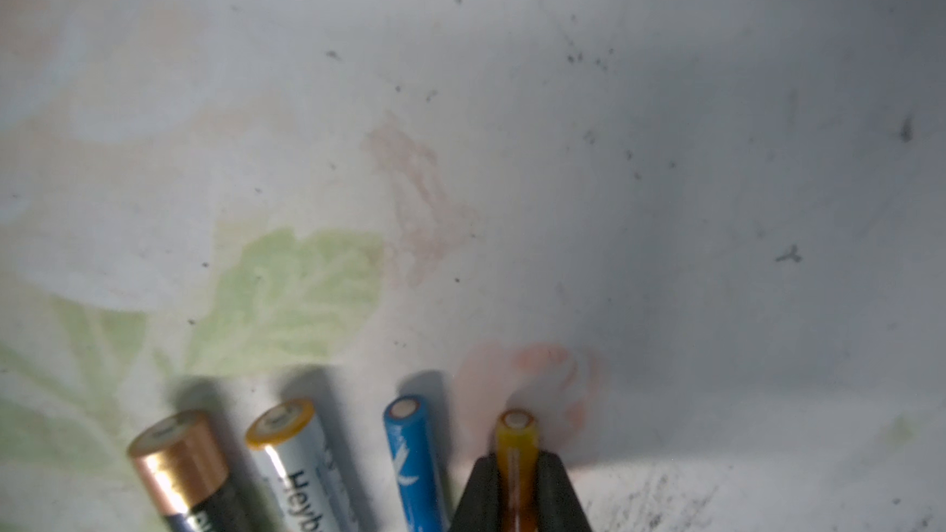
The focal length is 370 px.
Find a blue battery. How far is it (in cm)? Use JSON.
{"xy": [407, 426], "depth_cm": 8.3}
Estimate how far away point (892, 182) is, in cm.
8.0
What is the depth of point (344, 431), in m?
0.093
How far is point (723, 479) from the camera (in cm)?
10.2
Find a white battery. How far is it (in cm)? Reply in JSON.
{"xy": [288, 446], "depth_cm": 8.0}
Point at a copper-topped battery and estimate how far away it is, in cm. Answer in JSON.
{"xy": [175, 456], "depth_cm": 8.1}
